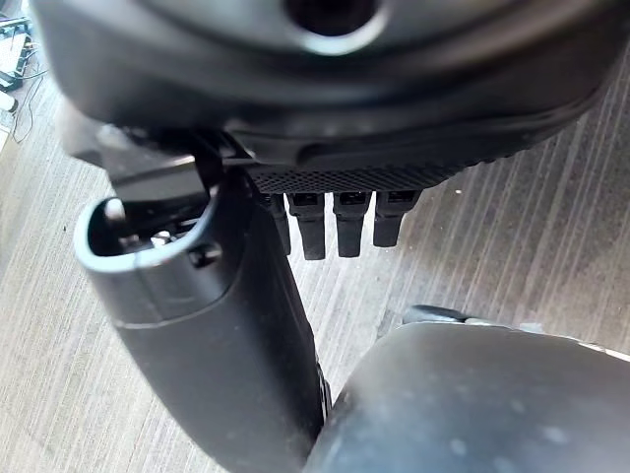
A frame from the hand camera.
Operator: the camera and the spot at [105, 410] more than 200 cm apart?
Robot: No.
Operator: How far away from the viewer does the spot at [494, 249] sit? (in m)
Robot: I'd say 0.55 m.
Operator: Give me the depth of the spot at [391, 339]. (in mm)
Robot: 102 mm, roughly.
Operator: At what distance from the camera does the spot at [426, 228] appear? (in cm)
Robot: About 59 cm from the camera.
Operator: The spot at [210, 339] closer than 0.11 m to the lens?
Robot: Yes.
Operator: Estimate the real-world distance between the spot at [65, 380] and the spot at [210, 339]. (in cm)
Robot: Somewhere around 119 cm.
